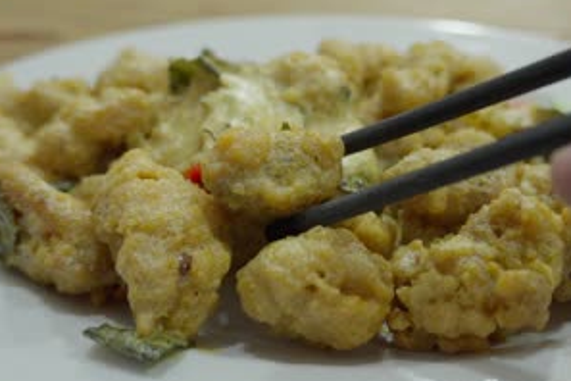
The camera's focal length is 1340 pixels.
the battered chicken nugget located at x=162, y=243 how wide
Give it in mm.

32 millimeters.

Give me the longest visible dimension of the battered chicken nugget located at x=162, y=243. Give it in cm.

5.3 centimeters.

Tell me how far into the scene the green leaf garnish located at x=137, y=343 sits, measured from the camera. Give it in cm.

35.4 centimeters.

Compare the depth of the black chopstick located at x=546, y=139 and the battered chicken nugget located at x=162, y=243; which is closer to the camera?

The black chopstick.

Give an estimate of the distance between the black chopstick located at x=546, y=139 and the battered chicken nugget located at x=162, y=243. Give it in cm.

12.0 centimeters.

